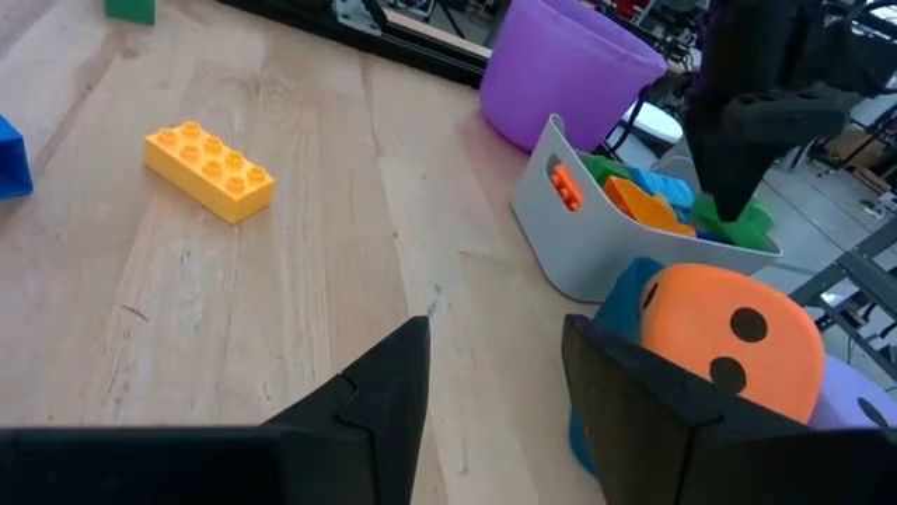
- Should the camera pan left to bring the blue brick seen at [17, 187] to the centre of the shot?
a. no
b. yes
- b
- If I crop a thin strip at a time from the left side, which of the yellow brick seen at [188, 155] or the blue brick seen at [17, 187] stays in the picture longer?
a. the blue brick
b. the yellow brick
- b
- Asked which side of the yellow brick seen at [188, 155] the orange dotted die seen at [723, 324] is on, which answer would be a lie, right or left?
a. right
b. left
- b
